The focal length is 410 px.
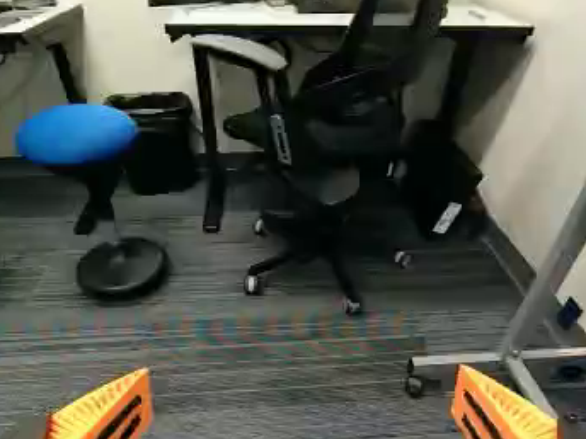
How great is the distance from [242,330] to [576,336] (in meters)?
1.044

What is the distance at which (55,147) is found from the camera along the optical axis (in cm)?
108.5

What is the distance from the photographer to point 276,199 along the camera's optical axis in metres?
2.047

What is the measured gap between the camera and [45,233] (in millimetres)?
1771

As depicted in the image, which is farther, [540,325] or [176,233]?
[176,233]

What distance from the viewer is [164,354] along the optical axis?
1206mm

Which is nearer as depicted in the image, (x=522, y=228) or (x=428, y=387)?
(x=428, y=387)

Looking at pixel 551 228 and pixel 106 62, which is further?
pixel 106 62

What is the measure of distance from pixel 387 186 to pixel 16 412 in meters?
1.831

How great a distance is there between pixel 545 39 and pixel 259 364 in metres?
1.426

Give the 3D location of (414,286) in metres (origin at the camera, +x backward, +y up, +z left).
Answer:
(-1.495, -0.253, -0.451)

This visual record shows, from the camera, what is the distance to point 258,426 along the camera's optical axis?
3.281ft

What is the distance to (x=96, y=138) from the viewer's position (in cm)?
111.9

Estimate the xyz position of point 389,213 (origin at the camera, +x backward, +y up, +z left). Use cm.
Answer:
(-194.5, 1.9, -44.9)

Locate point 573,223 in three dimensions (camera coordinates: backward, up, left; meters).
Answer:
(-0.840, -0.011, -0.572)

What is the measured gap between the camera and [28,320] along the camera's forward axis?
1.317 m

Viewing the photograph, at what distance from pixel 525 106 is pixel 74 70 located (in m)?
1.882

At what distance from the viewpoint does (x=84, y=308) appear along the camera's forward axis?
4.500 ft

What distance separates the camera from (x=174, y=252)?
167.0 centimetres

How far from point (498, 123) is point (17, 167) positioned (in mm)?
2342

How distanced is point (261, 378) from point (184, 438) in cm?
26.7
